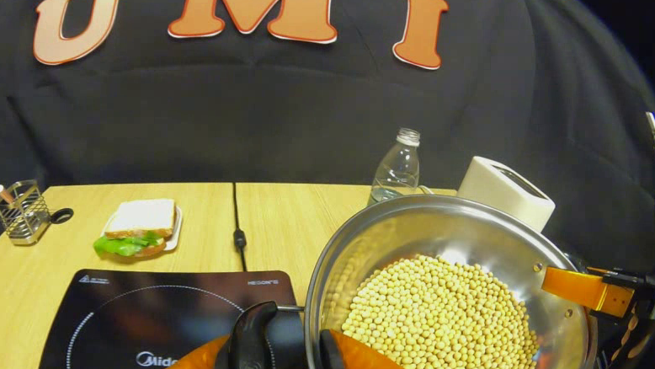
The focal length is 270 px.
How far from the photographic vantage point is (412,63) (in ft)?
1.727

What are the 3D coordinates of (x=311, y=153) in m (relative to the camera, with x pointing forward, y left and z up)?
(0.571, 0.034, 0.075)

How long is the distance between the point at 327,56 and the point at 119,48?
408 mm

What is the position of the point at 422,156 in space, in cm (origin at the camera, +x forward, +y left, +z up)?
(65.4, -24.3, 8.5)

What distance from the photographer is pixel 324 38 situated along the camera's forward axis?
0.447 m

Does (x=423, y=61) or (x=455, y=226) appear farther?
(x=423, y=61)

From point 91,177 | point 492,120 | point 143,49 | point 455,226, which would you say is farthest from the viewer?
point 492,120

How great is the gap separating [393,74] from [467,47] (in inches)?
10.53

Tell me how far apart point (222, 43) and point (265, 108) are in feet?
0.560

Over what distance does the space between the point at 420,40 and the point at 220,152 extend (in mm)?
531

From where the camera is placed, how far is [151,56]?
0.371 m

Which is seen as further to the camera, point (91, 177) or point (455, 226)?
point (91, 177)

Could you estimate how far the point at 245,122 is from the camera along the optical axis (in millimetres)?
495

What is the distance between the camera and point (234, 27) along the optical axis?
0.393m

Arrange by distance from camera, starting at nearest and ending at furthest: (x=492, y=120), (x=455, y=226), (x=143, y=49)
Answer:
1. (x=455, y=226)
2. (x=143, y=49)
3. (x=492, y=120)

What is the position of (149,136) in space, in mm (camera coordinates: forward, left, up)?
(443, 346, 122)

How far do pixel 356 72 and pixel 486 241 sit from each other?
1.422ft

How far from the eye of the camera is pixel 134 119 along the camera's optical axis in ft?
1.367

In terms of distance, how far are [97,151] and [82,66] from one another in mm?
224

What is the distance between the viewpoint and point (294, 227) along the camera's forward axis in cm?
35.6

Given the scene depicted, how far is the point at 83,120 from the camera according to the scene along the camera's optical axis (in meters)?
0.372

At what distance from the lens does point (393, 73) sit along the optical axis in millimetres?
532

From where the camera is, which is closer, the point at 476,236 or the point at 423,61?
the point at 476,236
